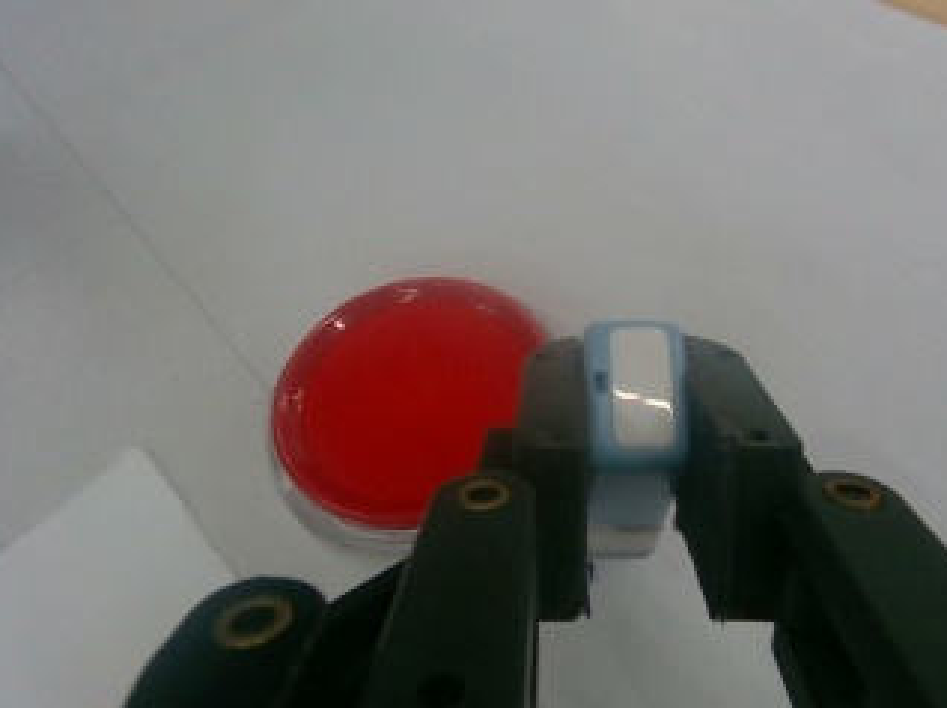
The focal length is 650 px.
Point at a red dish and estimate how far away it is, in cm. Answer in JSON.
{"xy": [397, 382], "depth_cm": 17.6}
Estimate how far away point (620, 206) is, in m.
0.225
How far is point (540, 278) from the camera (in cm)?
20.9
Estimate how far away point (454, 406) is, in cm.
17.1
